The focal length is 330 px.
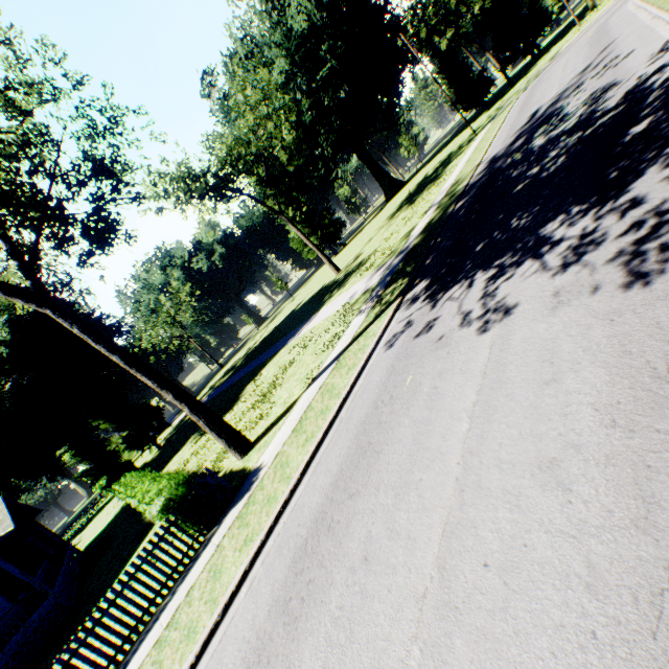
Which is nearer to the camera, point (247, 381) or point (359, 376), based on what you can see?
point (359, 376)

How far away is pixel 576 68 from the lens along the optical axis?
20.4m

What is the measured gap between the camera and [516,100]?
31.0m

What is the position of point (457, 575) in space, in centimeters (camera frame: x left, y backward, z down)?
(-131, -357, 257)

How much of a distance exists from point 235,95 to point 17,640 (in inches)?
2600

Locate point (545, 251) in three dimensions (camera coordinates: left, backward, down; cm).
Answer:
(-453, -719, -179)

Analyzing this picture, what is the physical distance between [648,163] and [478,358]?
5.35m

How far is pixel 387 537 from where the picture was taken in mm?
4656

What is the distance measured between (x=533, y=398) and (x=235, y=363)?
172ft

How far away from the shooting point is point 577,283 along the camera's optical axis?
5621 millimetres

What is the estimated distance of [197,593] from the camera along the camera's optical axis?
733cm

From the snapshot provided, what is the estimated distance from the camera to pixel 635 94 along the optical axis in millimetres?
10031

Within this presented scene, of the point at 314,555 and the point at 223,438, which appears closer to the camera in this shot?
the point at 314,555

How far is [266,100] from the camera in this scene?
31594mm

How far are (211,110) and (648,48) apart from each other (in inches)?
2584

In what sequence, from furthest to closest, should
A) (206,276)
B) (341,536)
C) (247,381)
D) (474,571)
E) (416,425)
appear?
(206,276), (247,381), (416,425), (341,536), (474,571)

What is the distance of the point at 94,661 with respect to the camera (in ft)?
24.7

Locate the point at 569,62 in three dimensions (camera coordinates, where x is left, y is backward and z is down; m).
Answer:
(-17.19, -24.50, -19.94)

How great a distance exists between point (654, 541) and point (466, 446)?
2.25 meters

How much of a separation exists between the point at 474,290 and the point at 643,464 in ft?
19.2

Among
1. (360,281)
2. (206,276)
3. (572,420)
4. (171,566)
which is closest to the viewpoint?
(572,420)

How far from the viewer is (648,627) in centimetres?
233

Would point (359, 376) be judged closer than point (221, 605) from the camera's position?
No
